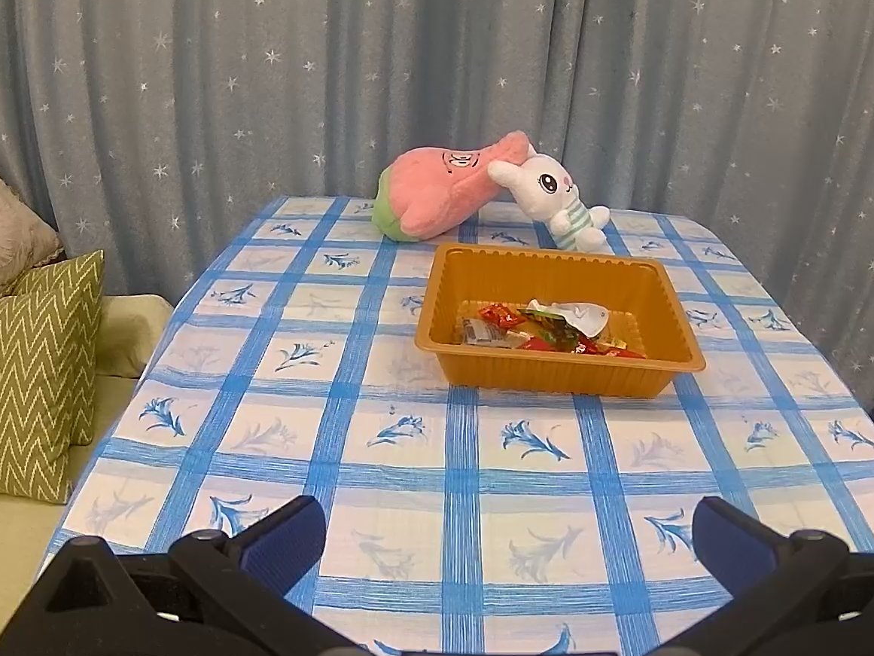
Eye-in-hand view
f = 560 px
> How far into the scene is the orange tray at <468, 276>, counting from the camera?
approximately 659 mm
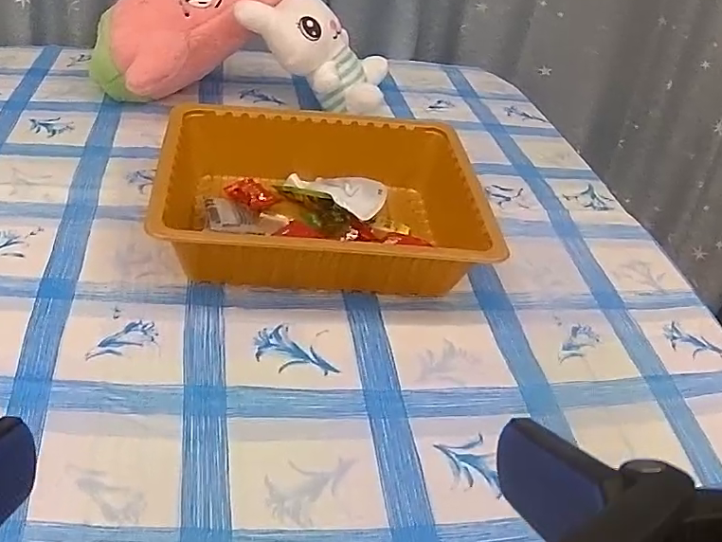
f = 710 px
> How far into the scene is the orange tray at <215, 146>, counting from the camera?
approximately 662 mm
